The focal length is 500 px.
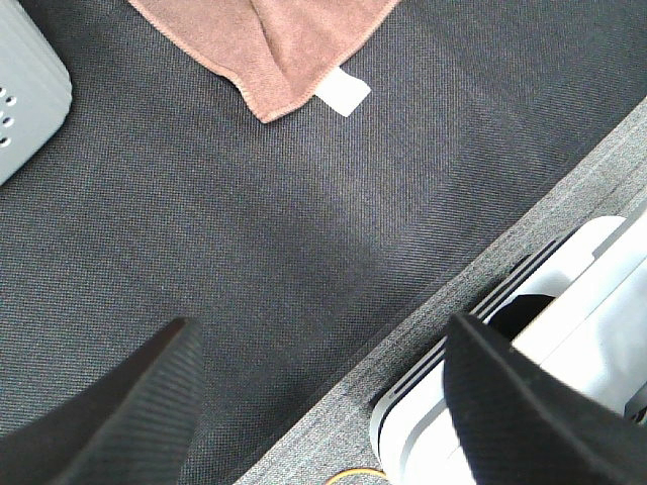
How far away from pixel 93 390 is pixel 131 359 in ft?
0.036

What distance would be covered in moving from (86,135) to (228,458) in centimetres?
22.4

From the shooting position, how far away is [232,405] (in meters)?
0.298

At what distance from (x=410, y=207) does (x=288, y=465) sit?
698 millimetres

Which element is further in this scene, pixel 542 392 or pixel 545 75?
pixel 545 75

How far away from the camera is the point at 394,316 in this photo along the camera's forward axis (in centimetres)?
32.0

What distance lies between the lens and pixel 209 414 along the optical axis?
296mm

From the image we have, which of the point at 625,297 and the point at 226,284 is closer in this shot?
the point at 226,284

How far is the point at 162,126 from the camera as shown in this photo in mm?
336

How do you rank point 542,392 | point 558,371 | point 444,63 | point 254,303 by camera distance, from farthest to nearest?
point 558,371 → point 444,63 → point 254,303 → point 542,392

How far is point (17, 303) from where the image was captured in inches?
12.11

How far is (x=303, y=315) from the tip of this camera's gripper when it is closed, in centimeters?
19.2

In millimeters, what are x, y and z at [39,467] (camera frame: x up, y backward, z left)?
(-30, -61, 34)

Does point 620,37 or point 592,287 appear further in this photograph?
point 592,287

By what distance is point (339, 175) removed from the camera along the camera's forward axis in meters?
0.331

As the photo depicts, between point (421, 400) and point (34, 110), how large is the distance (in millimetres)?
504

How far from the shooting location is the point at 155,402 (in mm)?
89

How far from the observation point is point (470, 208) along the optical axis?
0.332m

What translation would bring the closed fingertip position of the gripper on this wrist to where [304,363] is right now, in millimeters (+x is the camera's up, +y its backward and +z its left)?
(-56, -187, 10)

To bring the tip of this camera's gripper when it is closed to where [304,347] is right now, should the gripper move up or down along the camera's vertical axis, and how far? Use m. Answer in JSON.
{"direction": "down", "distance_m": 0.047}

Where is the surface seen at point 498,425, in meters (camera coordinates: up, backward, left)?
(-0.037, -0.091, -0.032)

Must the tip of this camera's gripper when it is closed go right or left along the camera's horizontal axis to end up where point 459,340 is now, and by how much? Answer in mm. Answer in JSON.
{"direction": "right", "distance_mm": 30}

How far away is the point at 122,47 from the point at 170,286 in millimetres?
171

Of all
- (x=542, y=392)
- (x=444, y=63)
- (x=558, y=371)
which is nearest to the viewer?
(x=542, y=392)

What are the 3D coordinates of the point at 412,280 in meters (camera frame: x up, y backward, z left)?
(-0.039, -0.324, -0.059)

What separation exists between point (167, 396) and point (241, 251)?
0.225m

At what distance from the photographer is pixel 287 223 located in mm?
323
